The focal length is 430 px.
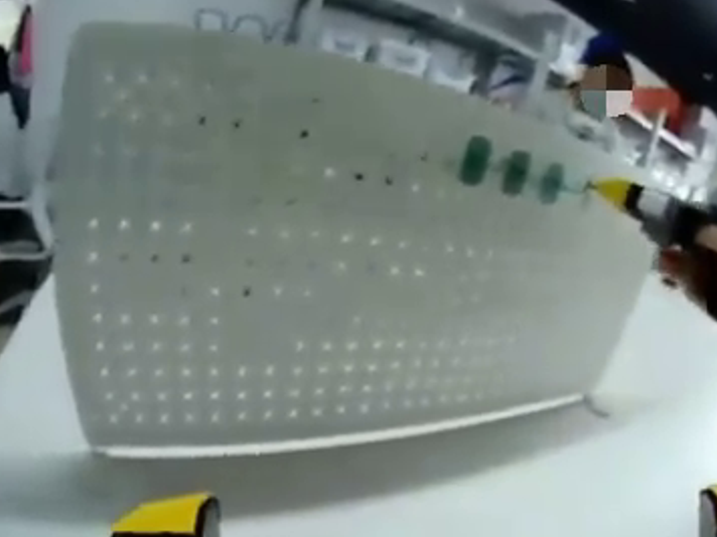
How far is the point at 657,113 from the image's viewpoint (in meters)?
3.259

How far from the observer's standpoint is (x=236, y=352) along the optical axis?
0.361 m

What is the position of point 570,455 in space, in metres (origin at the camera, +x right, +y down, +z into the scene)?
(0.267, 0.244, 0.467)

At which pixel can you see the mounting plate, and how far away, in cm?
[311,240], 34.7 cm

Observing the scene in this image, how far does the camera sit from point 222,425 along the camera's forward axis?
38.5 cm

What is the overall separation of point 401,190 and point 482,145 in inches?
3.38

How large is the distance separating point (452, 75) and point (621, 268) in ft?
6.756

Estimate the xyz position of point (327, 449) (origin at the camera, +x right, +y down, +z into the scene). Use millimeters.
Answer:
(-40, 192, 434)

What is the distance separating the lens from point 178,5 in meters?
2.113

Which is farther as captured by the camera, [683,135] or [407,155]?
[683,135]

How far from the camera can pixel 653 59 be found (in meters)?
3.042

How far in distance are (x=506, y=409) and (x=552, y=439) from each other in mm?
77

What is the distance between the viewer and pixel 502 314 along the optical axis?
1.500 ft

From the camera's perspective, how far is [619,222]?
0.473 metres

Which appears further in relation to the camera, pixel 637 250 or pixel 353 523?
pixel 637 250

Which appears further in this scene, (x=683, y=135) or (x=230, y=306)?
(x=683, y=135)

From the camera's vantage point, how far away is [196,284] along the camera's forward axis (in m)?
0.326

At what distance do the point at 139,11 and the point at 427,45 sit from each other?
1934 mm
